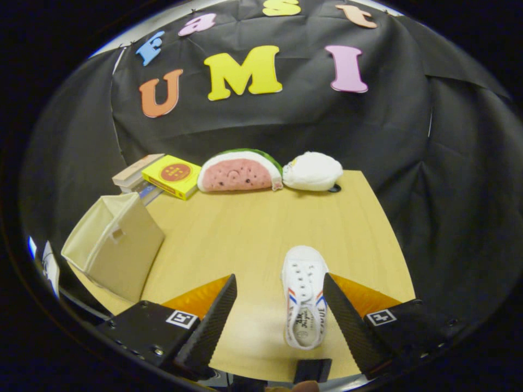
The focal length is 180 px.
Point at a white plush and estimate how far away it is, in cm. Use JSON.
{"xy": [312, 171], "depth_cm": 52.4}
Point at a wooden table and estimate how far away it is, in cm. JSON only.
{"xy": [256, 229], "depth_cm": 43.7}
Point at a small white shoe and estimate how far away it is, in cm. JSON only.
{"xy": [304, 296], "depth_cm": 22.8}
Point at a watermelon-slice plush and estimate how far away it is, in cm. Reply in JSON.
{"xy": [239, 172], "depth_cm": 54.4}
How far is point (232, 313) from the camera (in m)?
0.241
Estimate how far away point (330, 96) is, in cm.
62.4
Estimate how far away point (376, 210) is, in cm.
48.0
